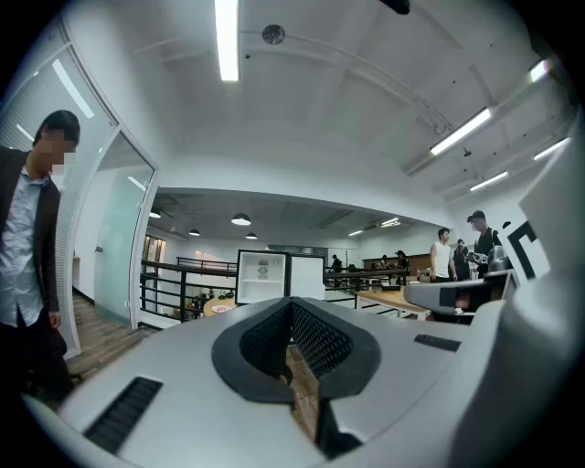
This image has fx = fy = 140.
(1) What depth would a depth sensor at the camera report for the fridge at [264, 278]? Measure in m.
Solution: 1.24 m
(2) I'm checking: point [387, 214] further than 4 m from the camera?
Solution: no
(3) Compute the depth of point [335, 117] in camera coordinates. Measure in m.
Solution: 2.07 m
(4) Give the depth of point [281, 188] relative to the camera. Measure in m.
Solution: 2.01 m
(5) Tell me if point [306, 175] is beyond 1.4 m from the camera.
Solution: yes
